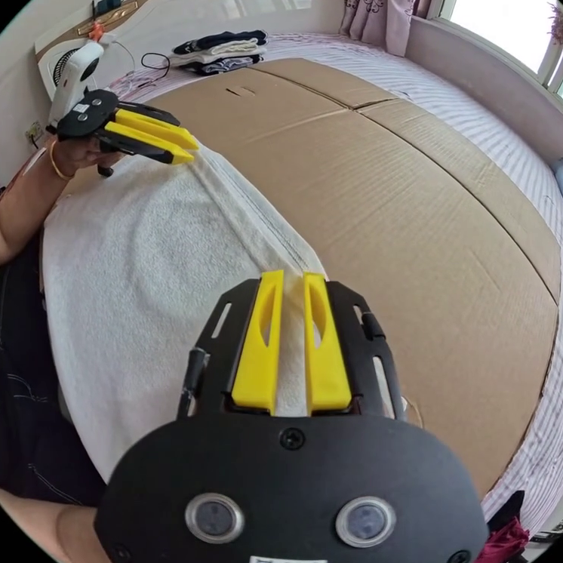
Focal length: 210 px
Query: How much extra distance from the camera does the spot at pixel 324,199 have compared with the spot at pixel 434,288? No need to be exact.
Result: 2 inches
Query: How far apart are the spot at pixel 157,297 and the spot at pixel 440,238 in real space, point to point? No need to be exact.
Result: 15 inches
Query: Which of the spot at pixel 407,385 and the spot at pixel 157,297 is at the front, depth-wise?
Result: The spot at pixel 407,385
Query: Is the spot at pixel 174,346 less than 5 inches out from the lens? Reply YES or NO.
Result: NO
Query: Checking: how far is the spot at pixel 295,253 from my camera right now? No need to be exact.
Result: 9 inches
